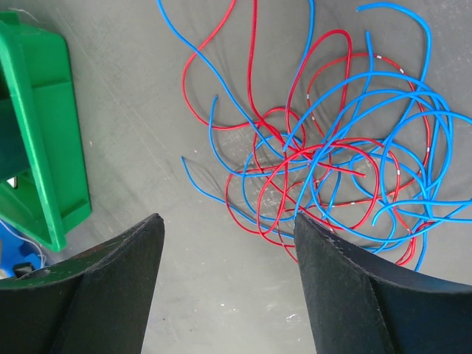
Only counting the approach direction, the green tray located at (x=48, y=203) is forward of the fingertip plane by 9 cm.
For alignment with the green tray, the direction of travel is left.
